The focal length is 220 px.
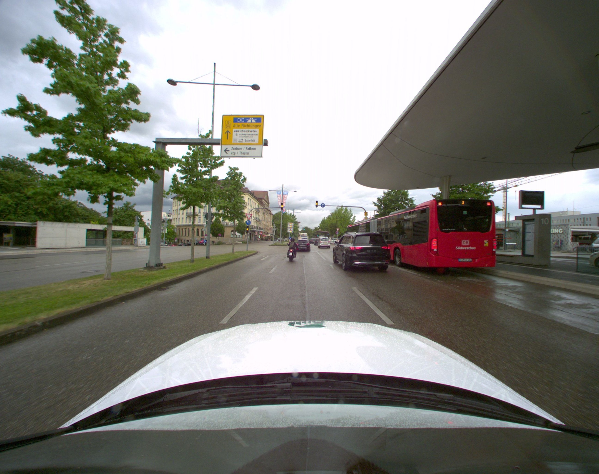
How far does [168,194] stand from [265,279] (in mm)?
8796

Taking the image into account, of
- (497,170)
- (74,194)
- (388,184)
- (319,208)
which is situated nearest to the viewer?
(74,194)

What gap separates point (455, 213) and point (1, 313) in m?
12.8

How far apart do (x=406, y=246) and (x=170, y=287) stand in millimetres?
10084

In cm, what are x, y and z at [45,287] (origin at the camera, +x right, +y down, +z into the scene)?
(-845, 166, 733)

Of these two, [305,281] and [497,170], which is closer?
[305,281]

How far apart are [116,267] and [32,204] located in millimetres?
30103

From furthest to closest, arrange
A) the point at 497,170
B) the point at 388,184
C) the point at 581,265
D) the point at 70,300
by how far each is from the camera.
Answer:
the point at 388,184
the point at 497,170
the point at 581,265
the point at 70,300

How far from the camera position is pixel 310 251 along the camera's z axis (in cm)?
2595

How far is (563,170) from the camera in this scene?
18.2 metres

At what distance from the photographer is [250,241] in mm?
78031

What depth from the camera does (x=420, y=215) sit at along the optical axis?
9.74 meters

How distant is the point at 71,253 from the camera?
22.9m

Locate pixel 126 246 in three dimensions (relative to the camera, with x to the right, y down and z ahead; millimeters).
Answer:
(-27972, 1726, 35314)

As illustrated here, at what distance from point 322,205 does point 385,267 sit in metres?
20.7

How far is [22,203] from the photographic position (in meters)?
29.7

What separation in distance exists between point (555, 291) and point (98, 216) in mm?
95618

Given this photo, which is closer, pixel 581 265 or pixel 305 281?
pixel 305 281

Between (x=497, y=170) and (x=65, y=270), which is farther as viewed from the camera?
(x=497, y=170)

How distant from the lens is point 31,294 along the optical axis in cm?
630

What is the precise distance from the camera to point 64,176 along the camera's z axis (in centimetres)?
760

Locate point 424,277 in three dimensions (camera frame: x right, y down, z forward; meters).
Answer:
(4.58, 1.55, 8.48)

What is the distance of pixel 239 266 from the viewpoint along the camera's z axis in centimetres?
1246
